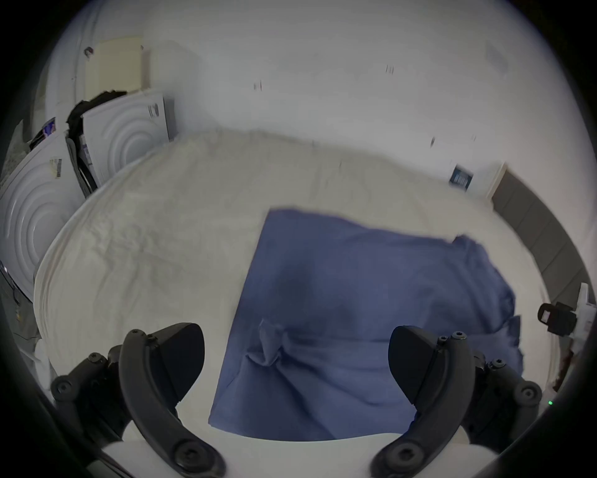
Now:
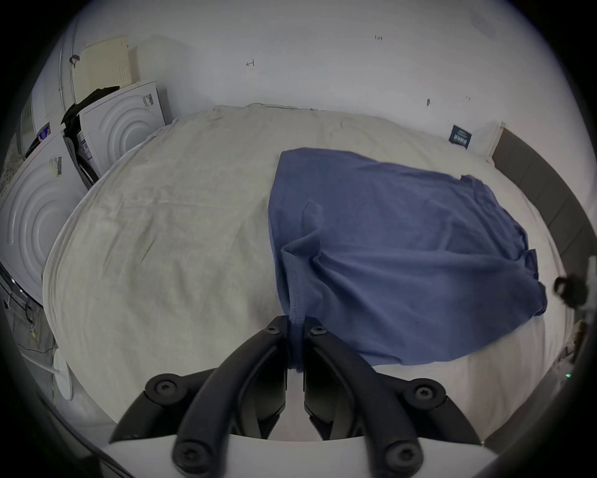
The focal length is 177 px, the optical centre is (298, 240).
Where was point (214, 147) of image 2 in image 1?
[204, 188]
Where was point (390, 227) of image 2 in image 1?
[364, 314]
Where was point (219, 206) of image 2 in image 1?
[199, 273]
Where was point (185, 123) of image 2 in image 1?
[186, 143]
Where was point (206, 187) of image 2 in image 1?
[189, 245]
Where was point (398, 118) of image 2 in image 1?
[400, 157]
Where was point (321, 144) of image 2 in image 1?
[313, 199]
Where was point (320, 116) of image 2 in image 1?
[319, 154]
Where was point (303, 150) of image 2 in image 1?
[291, 209]
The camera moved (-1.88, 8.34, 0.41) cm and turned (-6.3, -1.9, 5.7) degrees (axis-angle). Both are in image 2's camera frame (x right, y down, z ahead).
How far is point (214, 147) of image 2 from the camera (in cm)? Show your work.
Match in image 1: (204, 188)
Lens distortion: too large to triangulate
Estimated depth ≈ 36.0 cm
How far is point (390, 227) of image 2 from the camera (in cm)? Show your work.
Match in image 1: (364, 314)
Lens distortion: too large to triangulate
Estimated depth ≈ 21.5 cm
